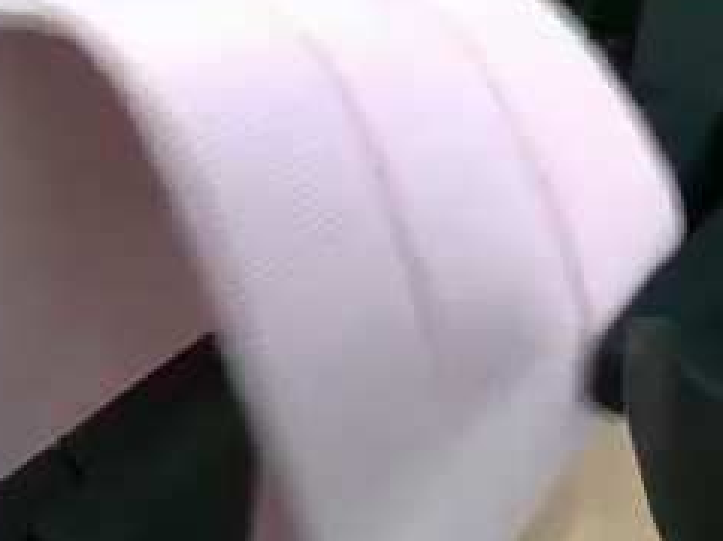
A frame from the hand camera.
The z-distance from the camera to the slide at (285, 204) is 9.3 cm.
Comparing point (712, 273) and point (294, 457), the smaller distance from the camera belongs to point (294, 457).
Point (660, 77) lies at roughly 15.5 cm from the camera.
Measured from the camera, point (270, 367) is 9.1 cm away.
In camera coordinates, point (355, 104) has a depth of 10.1 cm.
